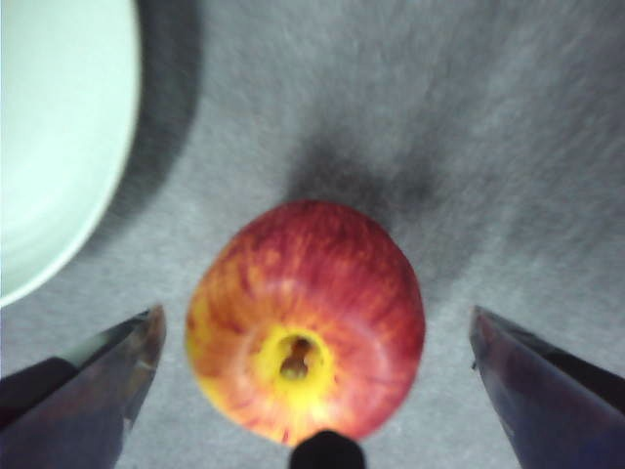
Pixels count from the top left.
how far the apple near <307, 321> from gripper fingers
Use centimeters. roughly 2.2 cm
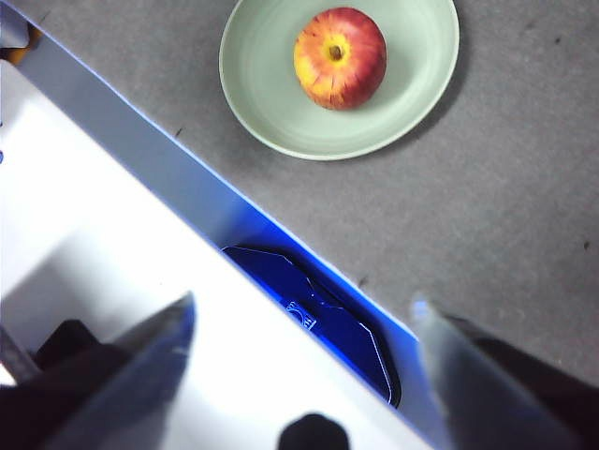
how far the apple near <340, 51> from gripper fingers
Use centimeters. roughly 23.4 cm
